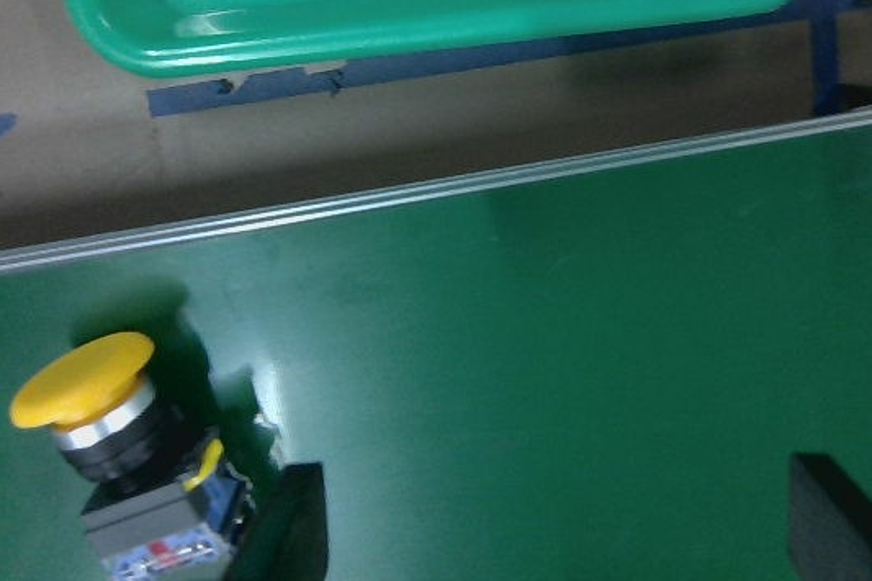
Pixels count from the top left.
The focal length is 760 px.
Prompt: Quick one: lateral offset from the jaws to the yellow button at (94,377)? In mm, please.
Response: 122 mm to the left to line up with the yellow button at (94,377).

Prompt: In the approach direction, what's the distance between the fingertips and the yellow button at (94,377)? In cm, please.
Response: 4.8 cm or so.

